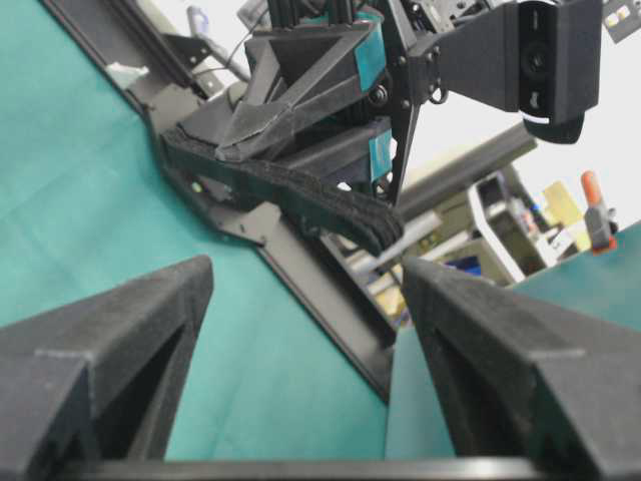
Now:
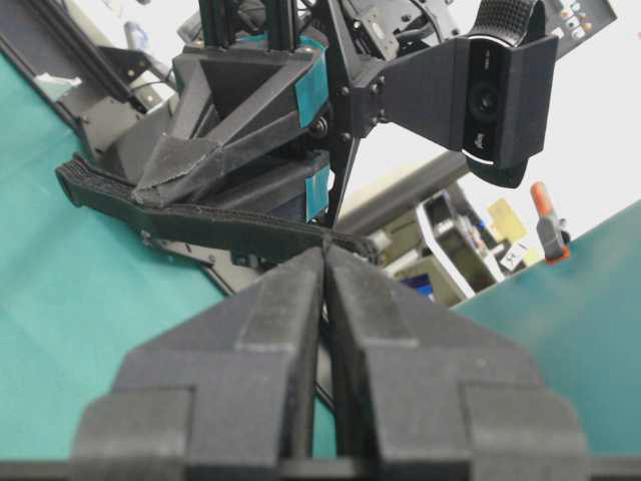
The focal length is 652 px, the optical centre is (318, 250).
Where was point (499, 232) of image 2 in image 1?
[553, 216]
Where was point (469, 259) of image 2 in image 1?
[520, 242]
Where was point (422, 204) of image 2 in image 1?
[474, 186]
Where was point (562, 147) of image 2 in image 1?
[622, 131]
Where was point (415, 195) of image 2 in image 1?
[467, 176]
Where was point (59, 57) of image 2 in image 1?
[128, 47]
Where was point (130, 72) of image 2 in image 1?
[193, 59]
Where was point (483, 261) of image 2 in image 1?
[534, 245]
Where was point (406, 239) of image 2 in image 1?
[456, 221]
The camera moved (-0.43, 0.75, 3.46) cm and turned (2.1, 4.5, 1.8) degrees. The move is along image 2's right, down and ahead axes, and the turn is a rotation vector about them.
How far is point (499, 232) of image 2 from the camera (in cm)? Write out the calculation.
Match in image 1: (553, 216)
Lens distortion: small
With the camera's turn undone = (553, 216) rotated by (-2.1, -4.5, -1.8) degrees = (496, 234)
Parallax in x = 496 − 499 = -3 px, too small to triangulate
Estimated depth ≈ 287.6 cm
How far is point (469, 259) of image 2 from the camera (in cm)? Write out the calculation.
Match in image 1: (520, 242)
Lens distortion: small
With the camera's turn undone = (520, 242) rotated by (-2.1, -4.5, -1.8) degrees = (465, 260)
Parallax in x = 465 − 469 = -4 px, too small to triangulate
Estimated depth ≈ 258.1 cm
